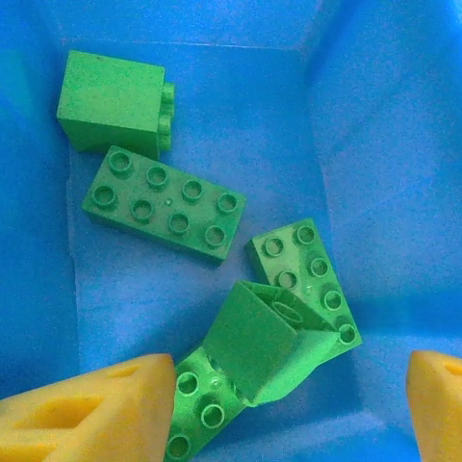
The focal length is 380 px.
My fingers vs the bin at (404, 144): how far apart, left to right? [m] Right by 0.043 m
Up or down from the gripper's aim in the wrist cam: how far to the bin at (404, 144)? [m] Up by 0.040 m
